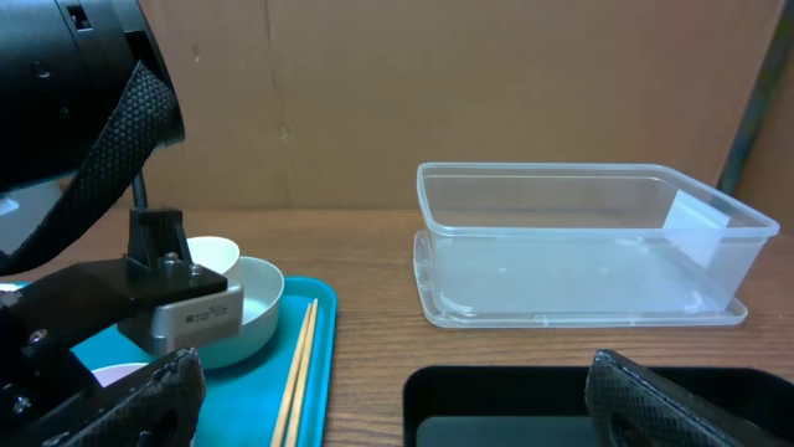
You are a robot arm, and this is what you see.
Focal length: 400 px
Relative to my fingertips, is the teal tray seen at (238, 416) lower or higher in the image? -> lower
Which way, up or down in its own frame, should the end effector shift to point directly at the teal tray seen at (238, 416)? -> down
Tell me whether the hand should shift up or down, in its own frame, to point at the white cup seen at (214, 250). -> down
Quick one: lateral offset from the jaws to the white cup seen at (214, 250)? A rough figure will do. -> left by 151 mm
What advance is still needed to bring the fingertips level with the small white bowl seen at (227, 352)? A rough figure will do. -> about 178 mm
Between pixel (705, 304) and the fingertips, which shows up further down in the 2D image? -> the fingertips
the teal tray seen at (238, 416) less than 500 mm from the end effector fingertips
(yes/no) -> yes
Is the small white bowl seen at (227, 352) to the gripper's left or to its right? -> left
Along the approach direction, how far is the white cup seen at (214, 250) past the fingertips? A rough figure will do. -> about 222 mm
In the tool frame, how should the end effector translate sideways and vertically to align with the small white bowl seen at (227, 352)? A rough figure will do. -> left by 135 mm, down by 159 mm
